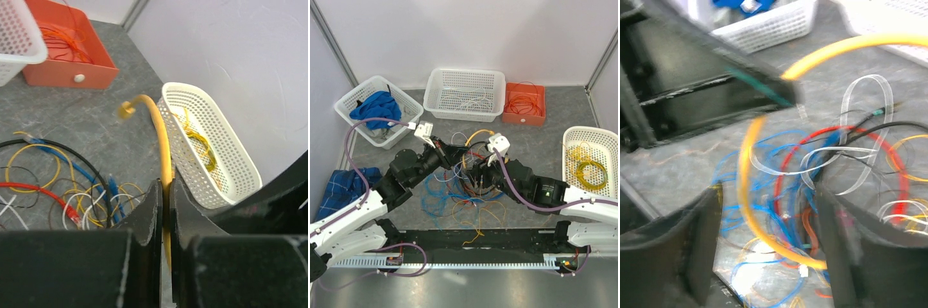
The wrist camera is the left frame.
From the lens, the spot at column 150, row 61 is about 34.2 in away.
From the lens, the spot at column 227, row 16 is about 27.0 in away.
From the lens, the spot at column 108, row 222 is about 16.6 in away.
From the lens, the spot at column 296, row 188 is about 6.6 in away.
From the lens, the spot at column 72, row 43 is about 24.3 in away.
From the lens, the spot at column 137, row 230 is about 3.1 in away.
